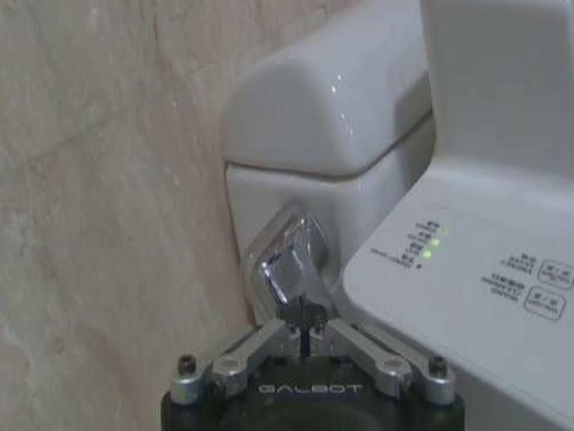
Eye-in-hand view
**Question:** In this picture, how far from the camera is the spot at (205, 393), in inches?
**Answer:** approximately 4.9 in

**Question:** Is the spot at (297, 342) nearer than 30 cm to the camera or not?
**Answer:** yes

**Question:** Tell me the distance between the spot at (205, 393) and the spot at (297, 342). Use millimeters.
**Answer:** approximately 47 mm

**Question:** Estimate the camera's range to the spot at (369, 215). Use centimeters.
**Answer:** approximately 27.0 cm

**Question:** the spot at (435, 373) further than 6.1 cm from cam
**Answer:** yes

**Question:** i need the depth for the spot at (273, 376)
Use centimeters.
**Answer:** approximately 13.1 cm

